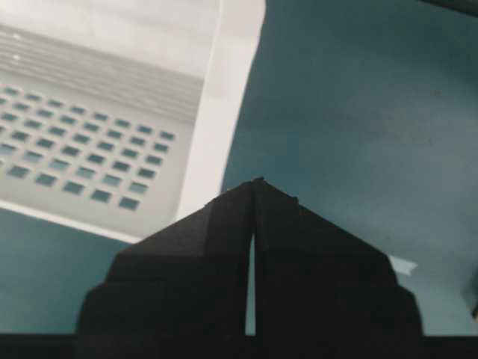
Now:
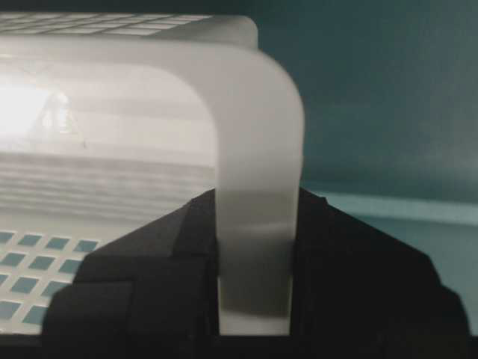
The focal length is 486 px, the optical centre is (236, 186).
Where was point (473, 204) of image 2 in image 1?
hidden
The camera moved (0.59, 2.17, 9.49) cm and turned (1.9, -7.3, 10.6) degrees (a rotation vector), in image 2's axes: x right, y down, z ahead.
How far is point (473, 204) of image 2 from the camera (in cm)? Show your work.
Match in image 1: hidden, so can't triangulate
Estimated depth ≈ 25.7 cm
